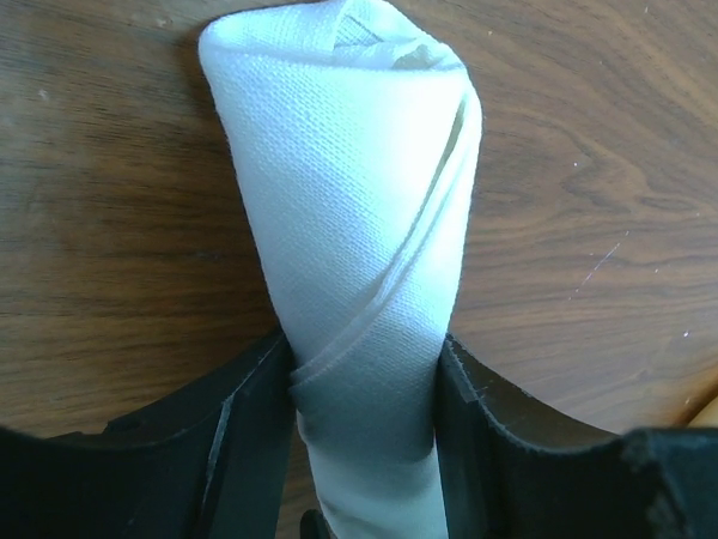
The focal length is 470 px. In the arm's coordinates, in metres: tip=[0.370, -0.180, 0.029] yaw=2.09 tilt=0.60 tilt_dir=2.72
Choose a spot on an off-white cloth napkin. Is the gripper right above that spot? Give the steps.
Off-white cloth napkin: at (350, 113)
Where the gripper would land: (364, 332)
Error right in the image ≈ -0.011 m
Error up in the image ≈ 0.073 m
Image right, in the arm's axes = (cos(yaw), sin(yaw)) = (cos(2.09), sin(2.09)) = (-0.496, 0.868)
Image up, in the arm's axes = (-sin(yaw), cos(yaw)) = (-0.868, -0.496)
Move = error right × image right + error up × image up = -0.011 × (-0.496, 0.868) + 0.073 × (-0.868, -0.496) = (-0.058, -0.046) m
Target = tip + move = (0.370, -0.180) + (-0.058, -0.046) = (0.312, -0.226) m
Distance to move = √((-0.058)² + (-0.046)²) = 0.074 m
Lined up (within 0.02 m)? 0.074 ≥ 0.02, so no
